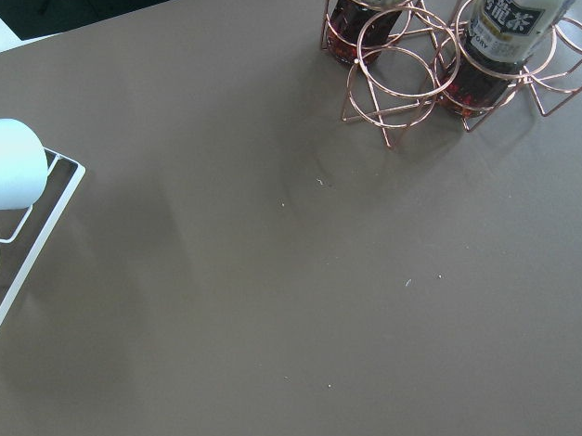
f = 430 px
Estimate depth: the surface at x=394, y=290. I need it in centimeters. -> 43.0
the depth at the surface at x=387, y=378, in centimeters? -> 41.1
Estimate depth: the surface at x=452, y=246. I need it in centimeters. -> 44.1
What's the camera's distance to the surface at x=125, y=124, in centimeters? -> 46.2
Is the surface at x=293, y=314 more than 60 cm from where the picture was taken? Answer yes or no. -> No.
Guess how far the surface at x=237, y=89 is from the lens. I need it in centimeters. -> 47.4
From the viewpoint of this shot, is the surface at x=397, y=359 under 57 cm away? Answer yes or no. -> Yes.
